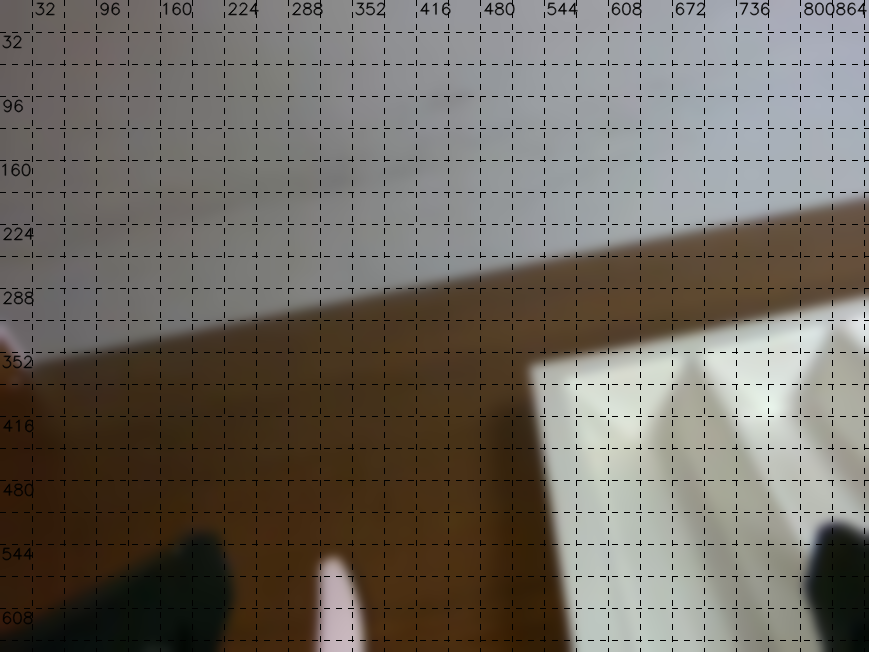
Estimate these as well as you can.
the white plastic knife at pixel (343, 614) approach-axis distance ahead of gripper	13.6 centimeters.
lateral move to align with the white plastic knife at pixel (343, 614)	Left 8.7 centimeters.
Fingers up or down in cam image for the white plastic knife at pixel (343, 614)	Down.
